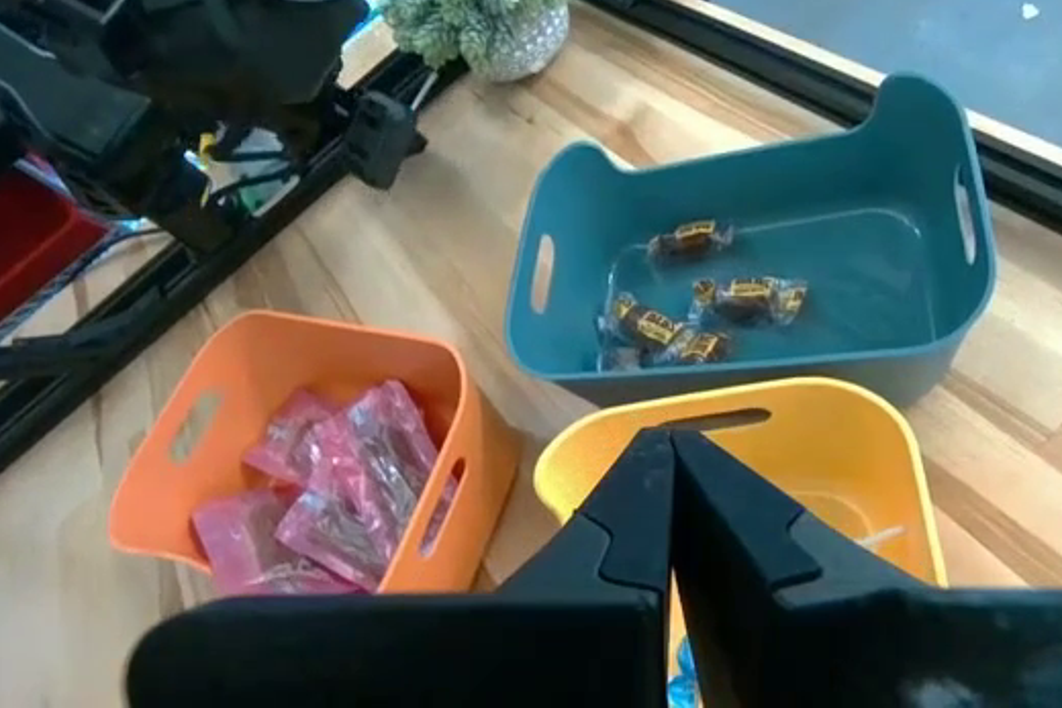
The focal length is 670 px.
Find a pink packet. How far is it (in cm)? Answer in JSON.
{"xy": [276, 456], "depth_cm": 40.3}
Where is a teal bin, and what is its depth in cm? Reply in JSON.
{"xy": [856, 209], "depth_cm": 35.2}
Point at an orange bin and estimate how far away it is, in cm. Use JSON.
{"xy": [276, 351], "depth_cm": 40.5}
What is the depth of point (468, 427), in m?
0.305
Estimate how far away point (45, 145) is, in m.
0.428
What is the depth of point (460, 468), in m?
0.312
